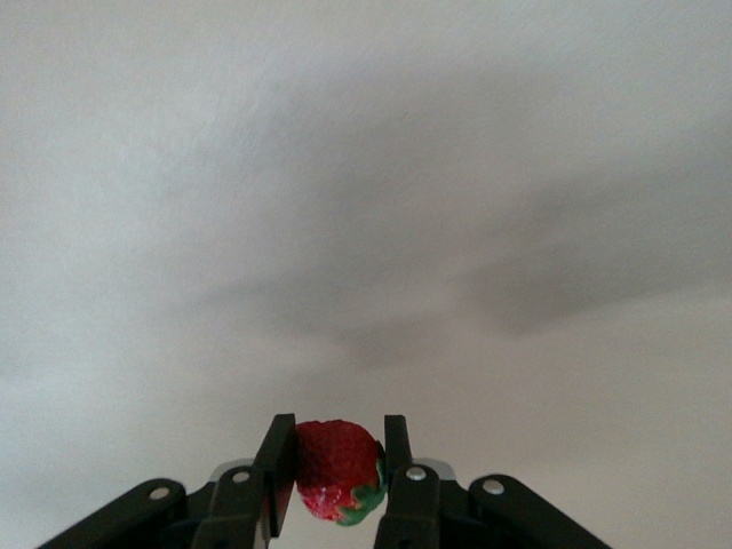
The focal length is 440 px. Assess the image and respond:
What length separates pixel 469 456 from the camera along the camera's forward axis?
27.2 cm

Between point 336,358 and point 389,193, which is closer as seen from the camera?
point 389,193

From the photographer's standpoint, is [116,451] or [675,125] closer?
[675,125]

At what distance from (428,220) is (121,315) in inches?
8.22

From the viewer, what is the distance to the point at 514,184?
18.9 centimetres

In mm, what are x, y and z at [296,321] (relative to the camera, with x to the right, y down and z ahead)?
(-41, 26, 254)

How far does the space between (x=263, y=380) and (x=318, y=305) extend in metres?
0.074

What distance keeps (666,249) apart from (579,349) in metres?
0.062

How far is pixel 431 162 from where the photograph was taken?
0.632ft

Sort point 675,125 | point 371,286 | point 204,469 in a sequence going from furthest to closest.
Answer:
point 204,469 > point 371,286 > point 675,125

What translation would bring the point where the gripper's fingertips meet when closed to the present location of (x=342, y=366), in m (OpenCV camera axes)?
(-0.005, -0.006, 0.098)

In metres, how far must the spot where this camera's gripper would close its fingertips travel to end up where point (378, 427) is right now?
0.121

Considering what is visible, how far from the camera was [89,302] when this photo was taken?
0.285 m

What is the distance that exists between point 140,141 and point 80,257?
0.096 m

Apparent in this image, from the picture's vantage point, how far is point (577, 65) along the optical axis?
16.3 centimetres

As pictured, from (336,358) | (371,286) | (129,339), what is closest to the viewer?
(371,286)

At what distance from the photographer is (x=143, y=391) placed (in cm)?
31.5

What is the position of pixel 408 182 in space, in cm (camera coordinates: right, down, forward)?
(1.8, -4.2, 19.9)

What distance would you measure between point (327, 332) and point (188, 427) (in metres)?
0.151

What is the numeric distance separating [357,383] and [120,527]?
0.580ft

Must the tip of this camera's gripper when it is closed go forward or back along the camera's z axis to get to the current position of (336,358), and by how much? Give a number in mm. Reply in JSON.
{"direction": "forward", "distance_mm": 97}

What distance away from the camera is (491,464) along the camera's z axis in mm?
271

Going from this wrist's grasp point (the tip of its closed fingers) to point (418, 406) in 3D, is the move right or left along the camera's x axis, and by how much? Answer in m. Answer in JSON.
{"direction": "right", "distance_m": 0.040}

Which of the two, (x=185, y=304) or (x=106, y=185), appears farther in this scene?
(x=185, y=304)

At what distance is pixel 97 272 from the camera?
0.271 metres

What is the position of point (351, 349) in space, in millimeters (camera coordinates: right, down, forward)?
(-10, 42, 254)

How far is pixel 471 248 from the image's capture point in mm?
207
